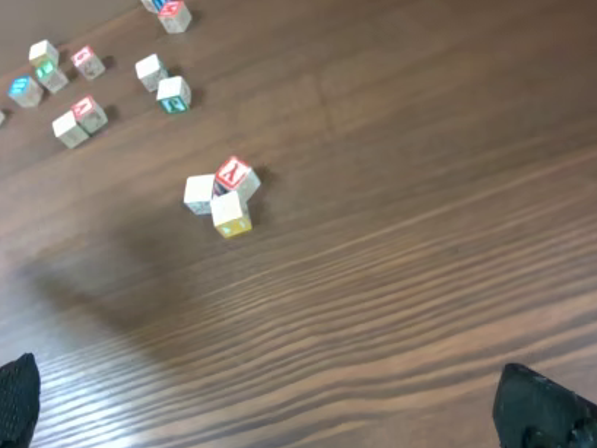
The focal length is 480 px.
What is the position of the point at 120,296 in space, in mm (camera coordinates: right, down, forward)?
(-182, 74, 474)

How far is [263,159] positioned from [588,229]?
0.980 feet

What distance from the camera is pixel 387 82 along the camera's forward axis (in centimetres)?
50.3

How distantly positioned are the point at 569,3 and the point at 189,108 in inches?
16.63

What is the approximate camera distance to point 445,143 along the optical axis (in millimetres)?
452

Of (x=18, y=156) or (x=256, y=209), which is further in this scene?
(x=18, y=156)

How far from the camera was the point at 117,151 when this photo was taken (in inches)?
22.44

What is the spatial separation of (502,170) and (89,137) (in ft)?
1.592

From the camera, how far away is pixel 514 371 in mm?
93

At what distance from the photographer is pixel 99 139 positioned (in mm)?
588

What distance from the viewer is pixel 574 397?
80mm

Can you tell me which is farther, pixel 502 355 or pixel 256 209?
pixel 256 209

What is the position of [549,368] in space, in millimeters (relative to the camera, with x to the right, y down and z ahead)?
(177, 102, 349)

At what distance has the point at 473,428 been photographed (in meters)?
0.346

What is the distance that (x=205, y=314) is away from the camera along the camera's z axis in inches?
17.32

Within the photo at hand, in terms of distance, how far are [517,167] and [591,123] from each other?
7.4 cm

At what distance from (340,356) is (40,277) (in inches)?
13.78

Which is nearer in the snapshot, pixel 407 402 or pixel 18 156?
pixel 407 402

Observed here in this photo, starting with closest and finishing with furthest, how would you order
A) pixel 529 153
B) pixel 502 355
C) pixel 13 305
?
pixel 502 355
pixel 529 153
pixel 13 305

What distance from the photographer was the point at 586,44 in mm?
459

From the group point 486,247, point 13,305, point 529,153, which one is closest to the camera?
point 486,247

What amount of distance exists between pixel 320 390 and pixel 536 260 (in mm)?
199

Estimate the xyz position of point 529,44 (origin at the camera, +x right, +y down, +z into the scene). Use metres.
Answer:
(0.227, -0.178, 0.477)
